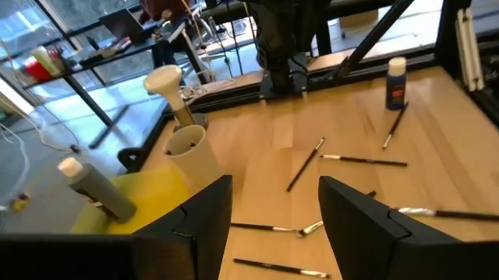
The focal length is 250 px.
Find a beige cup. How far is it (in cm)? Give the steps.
Position in the image: (195, 152)
Edges: (178, 166), (211, 147)
Size in pixels = √((211 - 178)² + (166 - 147)²) = 38 px
True size ≈ 6.8 cm
Depth = focal length · true size / size in pixels = 250 · 6.8 / 38 = 44.7 cm
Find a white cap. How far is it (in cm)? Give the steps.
Position in the image: (70, 166)
Edges: (63, 160), (77, 173)
Size in pixels = √((77 - 63)² + (173 - 160)²) = 19 px
True size ≈ 3.2 cm
Depth = focal length · true size / size in pixels = 250 · 3.2 / 19 = 42.1 cm
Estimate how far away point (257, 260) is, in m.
0.369
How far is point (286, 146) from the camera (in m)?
0.522
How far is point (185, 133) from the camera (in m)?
0.492
